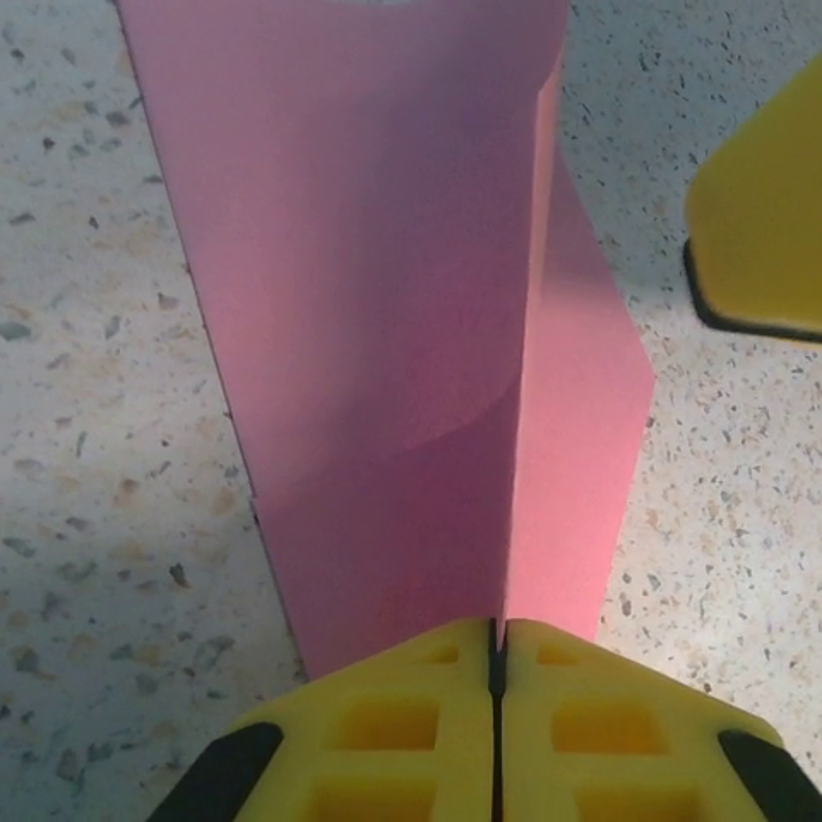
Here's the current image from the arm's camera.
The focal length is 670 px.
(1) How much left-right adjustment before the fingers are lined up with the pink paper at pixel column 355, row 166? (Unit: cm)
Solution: Best guess: 2.9 cm left.
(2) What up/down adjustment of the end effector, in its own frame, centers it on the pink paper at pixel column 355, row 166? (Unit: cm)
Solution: Shift 5.6 cm up.
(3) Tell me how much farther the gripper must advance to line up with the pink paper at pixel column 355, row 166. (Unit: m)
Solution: I'd say 0.072 m.
